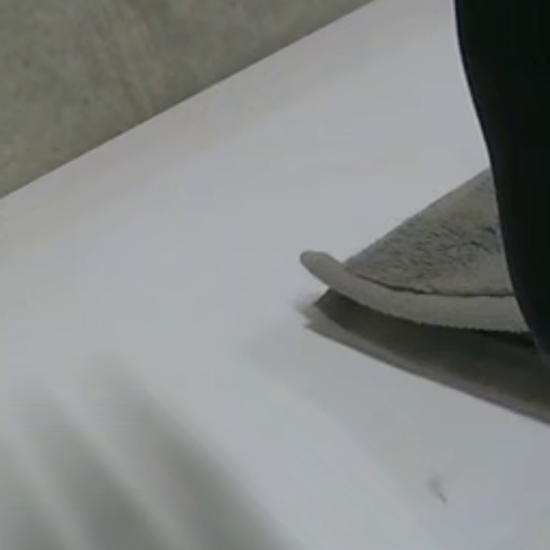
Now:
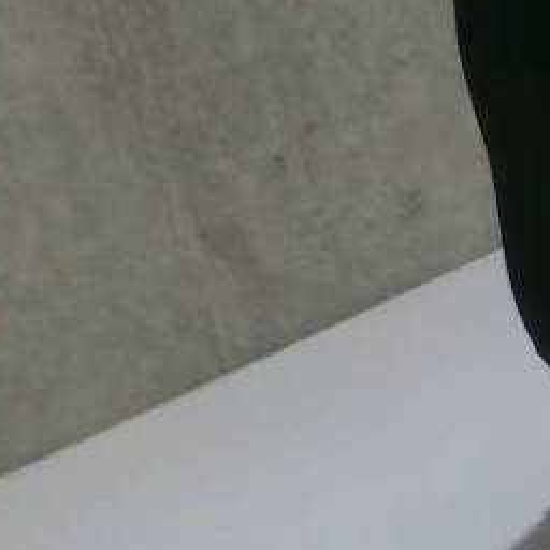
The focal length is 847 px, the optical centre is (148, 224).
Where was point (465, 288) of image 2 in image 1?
[372, 20]
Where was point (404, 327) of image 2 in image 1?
[313, 56]
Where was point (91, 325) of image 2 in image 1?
[6, 80]
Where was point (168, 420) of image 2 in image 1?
[90, 163]
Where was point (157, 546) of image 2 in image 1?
[79, 248]
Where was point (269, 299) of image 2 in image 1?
[182, 45]
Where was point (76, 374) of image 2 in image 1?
out of view
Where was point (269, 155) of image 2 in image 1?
out of view
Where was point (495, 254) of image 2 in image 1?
out of view
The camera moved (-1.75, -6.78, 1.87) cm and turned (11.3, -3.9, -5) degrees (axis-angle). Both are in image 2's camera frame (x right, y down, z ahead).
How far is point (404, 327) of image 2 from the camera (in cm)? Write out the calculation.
In image 1: (313, 56)
Lens distortion: small
With the camera's turn undone = (313, 56) rotated by (-11.3, 3.9, 5) degrees = (377, 241)
Parallax in y = 241 − 327 = -86 px
Pixels from centre = 241 − 224 = 17 px
Depth = (focal length × move down − pixels from centre × move ahead) ÷ parallax = (847 × (-6.78) − 17 × 1.87) ÷ (-86) = (-5742.66 − 31.79) ÷ (-86) = -5774.45 ÷ (-86) = 67.1 cm
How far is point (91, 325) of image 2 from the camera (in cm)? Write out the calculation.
In image 1: (6, 80)
Lens distortion: small
With the camera's turn undone = (6, 80) rotated by (-11.3, 3.9, 5) degrees = (72, 240)
Parallax in y = 240 − 325 = -85 px
Pixels from centre = 240 − 224 = 16 px
Depth = (focal length × move down − pixels from centre × move ahead) ÷ parallax = (847 × (-6.78) − 16 × 1.87) ÷ (-85) = (-5742.66 − 29.92) ÷ (-85) = -5772.58 ÷ (-85) = 67.9 cm
